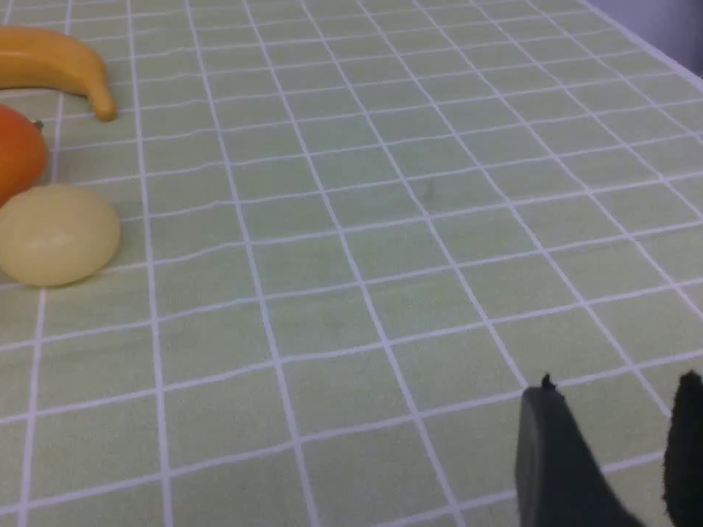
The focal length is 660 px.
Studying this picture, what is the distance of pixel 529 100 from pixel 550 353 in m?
0.224

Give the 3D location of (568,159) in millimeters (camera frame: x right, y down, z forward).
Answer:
(130, -63, 399)

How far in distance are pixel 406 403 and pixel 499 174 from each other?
0.173 metres

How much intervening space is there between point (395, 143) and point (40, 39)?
0.245 metres

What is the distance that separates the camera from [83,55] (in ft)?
1.437

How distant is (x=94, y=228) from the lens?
11.96 inches

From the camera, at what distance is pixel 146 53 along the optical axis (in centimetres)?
49.7

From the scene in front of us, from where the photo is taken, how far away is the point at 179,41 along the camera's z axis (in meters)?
0.513

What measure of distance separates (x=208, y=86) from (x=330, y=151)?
117mm

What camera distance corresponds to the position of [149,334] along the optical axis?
11.51 inches

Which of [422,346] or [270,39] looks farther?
[270,39]

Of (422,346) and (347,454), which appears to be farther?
(422,346)

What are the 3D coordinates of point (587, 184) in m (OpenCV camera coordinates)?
(0.135, -0.045, 0.380)

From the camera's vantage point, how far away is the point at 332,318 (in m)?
0.301

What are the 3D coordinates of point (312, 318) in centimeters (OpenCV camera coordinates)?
(-1.8, 2.5, 30.0)

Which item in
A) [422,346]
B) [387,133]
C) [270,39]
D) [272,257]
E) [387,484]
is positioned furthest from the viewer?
[270,39]

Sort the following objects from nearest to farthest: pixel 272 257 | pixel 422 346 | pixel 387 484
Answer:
1. pixel 387 484
2. pixel 422 346
3. pixel 272 257

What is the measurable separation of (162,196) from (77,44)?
0.152m

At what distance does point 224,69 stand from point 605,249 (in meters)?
0.293

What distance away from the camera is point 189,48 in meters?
0.505

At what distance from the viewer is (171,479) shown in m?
0.241

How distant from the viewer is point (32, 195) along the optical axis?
1.006ft

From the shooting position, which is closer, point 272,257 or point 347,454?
point 347,454
